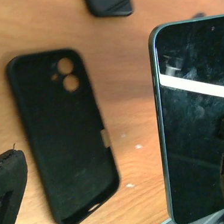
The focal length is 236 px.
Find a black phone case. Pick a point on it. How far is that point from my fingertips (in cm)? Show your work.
Where the fingertips would meet: pixel (123, 163), depth ≈ 9.5 cm
Black phone case: pixel (60, 137), depth ≈ 21.2 cm
Ahead = object depth − fingertip depth = 21.2 − 9.5 = 11.7 cm
Right of the fingertips ≈ -5.6 cm
Down from the fingertips ≈ 1.8 cm
Distance = √(ahead² + right² + down²) = √(11.7² + (-5.6)² + 1.8²) = 13.1 cm
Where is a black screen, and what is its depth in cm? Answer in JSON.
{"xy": [202, 112], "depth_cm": 15.6}
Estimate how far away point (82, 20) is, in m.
0.261
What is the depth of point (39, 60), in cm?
21.4
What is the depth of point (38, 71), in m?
0.211
